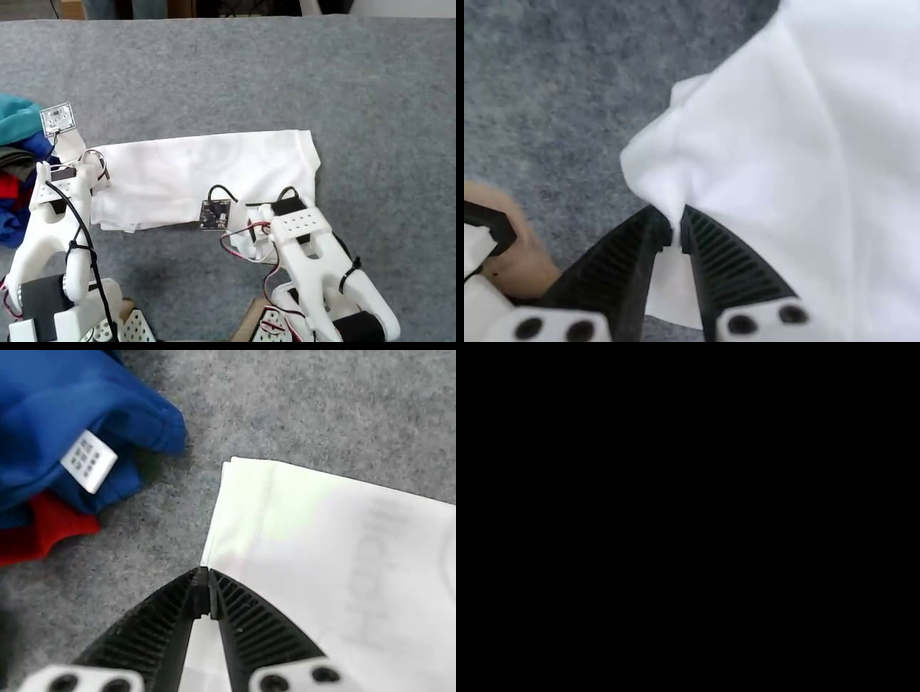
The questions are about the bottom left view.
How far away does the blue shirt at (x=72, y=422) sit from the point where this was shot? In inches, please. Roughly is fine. 4 inches
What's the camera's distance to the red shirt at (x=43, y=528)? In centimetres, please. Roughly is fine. 13 centimetres
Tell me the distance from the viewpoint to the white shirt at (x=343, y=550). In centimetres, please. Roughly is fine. 15 centimetres
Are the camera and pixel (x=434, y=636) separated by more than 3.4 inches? yep
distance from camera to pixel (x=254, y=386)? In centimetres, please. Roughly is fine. 15 centimetres
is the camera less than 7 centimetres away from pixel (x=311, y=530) nope
